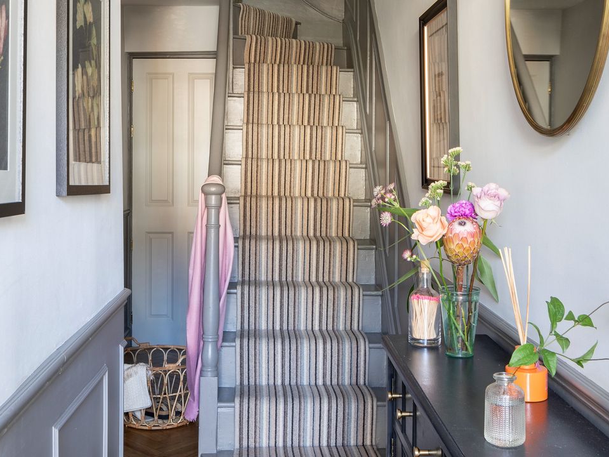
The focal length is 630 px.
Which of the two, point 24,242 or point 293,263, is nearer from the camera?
point 24,242

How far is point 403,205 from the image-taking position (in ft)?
9.84

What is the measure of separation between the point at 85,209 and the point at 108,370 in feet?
2.18

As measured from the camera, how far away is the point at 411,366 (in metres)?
1.53

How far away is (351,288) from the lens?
346cm

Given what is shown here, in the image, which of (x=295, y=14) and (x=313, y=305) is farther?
(x=295, y=14)

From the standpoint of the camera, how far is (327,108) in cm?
430

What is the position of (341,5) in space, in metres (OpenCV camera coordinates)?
(0.30, -1.81, 5.11)

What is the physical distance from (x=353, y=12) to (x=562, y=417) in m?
3.71

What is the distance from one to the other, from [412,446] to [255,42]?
11.7 feet

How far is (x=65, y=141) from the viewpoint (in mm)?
1552

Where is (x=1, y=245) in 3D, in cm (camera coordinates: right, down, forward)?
(-57, 3, 117)

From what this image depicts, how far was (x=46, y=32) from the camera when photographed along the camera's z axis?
146 cm

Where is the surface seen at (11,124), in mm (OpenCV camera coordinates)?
(-549, -195, 1169)

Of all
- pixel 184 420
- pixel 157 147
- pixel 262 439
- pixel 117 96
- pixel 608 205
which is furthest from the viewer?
pixel 157 147

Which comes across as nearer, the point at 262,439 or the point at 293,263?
the point at 262,439

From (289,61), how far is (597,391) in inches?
148

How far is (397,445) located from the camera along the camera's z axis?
1.73 m

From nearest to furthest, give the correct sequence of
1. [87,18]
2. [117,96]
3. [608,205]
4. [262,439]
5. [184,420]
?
[608,205] < [87,18] < [117,96] < [262,439] < [184,420]

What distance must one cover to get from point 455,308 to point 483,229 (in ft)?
0.68

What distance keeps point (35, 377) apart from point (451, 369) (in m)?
0.94

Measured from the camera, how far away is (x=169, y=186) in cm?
504

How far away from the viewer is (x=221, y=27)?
4.41 m
